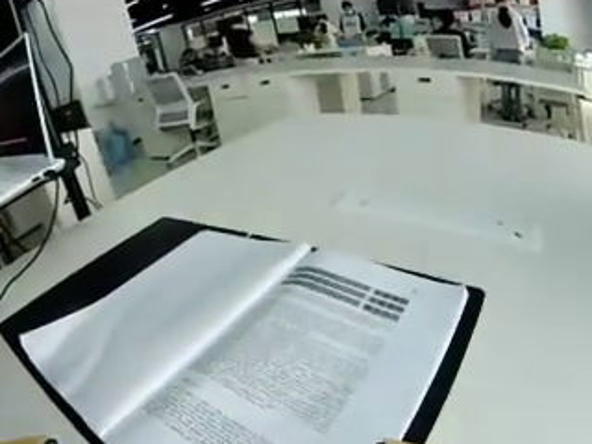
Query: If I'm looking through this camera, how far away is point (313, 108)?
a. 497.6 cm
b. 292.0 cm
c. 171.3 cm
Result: b. 292.0 cm
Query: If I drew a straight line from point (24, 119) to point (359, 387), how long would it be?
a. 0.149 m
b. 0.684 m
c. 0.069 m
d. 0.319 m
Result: b. 0.684 m
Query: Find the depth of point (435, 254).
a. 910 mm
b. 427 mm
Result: b. 427 mm
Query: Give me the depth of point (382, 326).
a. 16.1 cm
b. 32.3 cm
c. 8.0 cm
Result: b. 32.3 cm
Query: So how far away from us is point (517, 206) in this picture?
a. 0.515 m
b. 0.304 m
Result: a. 0.515 m
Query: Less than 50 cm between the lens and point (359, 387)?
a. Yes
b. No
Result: a. Yes
